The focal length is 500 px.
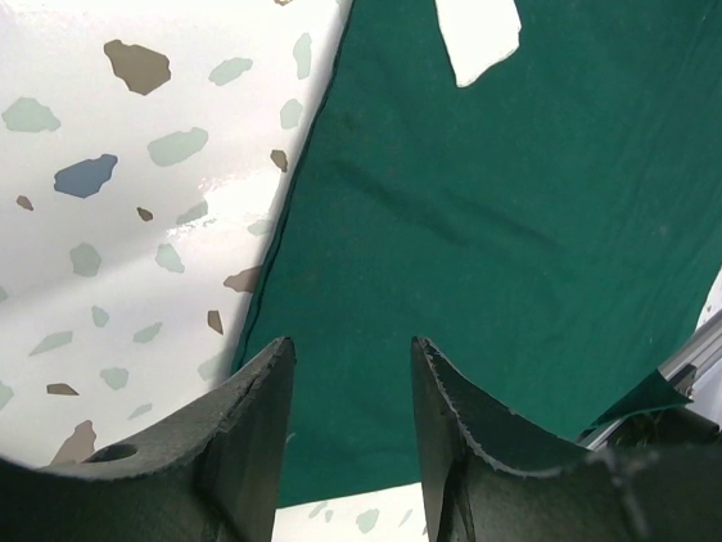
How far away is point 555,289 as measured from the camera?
0.357 meters

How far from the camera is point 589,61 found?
28.7cm

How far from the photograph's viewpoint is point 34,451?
0.182 m

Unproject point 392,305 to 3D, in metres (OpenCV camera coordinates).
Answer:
(0.017, 0.018, 0.260)

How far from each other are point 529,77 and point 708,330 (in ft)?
1.883

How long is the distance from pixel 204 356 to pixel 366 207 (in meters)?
0.094

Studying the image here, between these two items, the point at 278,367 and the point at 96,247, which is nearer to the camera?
the point at 278,367

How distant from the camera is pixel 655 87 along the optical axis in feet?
1.130

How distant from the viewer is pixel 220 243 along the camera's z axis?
0.195 m

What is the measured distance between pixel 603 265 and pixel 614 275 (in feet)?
0.096

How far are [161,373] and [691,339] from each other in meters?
0.644

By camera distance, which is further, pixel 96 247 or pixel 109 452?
pixel 96 247

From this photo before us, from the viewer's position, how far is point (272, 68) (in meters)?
0.183

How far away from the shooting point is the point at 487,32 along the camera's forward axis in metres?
0.233

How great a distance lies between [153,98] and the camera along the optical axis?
16.3cm

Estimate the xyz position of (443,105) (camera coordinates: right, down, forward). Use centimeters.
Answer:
(3.9, -7.8, 23.3)

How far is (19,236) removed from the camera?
6.13 inches

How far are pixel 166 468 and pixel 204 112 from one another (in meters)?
0.141

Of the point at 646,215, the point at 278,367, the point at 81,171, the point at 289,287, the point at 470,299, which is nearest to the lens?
the point at 278,367

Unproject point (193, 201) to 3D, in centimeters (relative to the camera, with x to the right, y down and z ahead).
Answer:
(-6.1, -2.5, 18.3)

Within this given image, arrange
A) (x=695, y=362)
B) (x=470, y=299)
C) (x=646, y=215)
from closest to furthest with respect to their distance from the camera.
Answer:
(x=470, y=299), (x=646, y=215), (x=695, y=362)

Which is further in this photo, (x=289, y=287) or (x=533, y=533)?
(x=289, y=287)

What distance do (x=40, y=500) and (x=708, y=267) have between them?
2.174 feet
